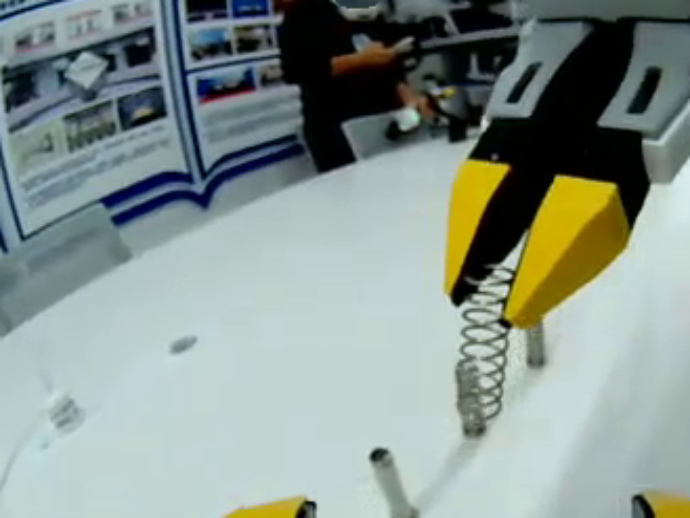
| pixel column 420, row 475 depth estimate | 251 millimetres. |
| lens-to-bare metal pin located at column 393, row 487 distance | 204 millimetres. |
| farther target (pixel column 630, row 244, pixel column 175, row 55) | Pixel column 175, row 55. |
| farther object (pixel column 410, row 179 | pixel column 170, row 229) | Pixel column 170, row 229. |
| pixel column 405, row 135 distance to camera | 1656 millimetres. |
